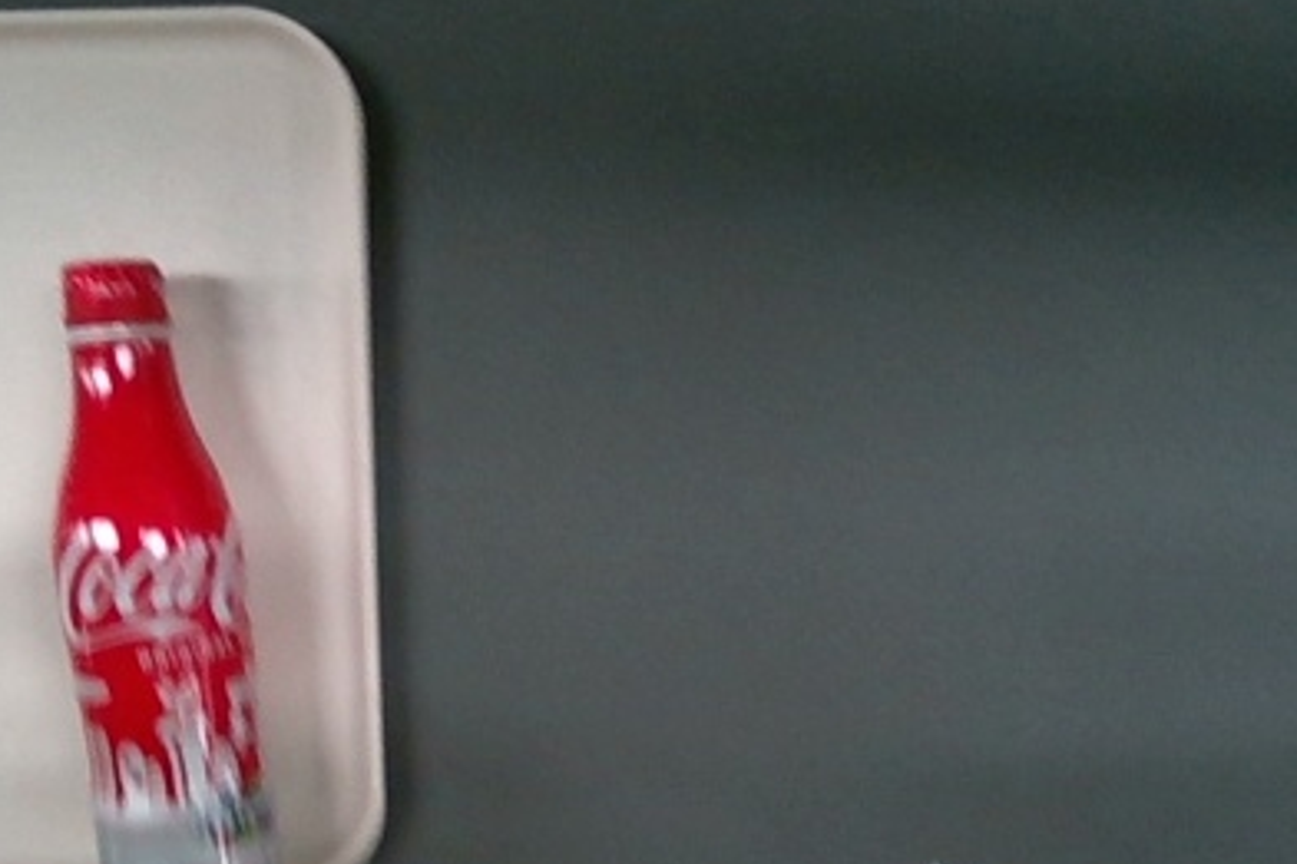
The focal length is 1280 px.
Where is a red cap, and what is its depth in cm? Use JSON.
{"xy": [117, 286], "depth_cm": 34.8}
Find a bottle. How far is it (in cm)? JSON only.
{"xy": [147, 534], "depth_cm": 35.0}
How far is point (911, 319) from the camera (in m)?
0.381
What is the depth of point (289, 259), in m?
0.383
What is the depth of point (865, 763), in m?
0.402
